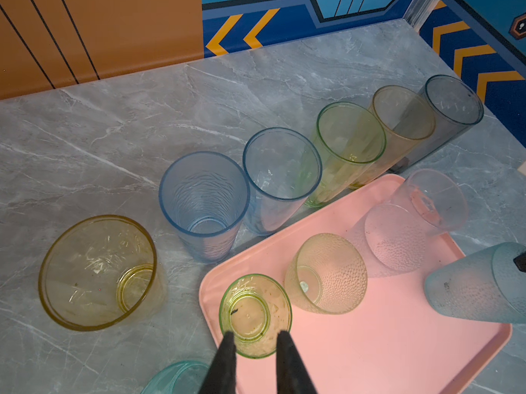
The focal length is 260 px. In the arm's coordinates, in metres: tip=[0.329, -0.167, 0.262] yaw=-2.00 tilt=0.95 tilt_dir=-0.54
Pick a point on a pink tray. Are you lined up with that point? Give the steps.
Pink tray: pixel (392, 359)
Going straight down, the gripper lands at: (227, 343)
Error right in the image ≈ 0.214 m
Error up in the image ≈ -0.020 m
Image right, in the arm's axes = (cos(yaw), sin(yaw)) = (cos(-2.00), sin(-2.00)) = (-0.416, -0.909)
Image up, in the arm's axes = (-sin(yaw), cos(yaw)) = (0.909, -0.416)
Move = error right * image right + error up * image up = 0.214 * (-0.416, -0.909) + (-0.020) * (0.909, -0.416) = (-0.107, -0.186) m
Target = tip + move = (0.329, -0.167) + (-0.107, -0.186) = (0.222, -0.353) m
Length of the move = sqrt((-0.107)^2 + (-0.186)^2) = 0.215 m
Lined up (within 0.02 m)? 0.215 >= 0.02, so no
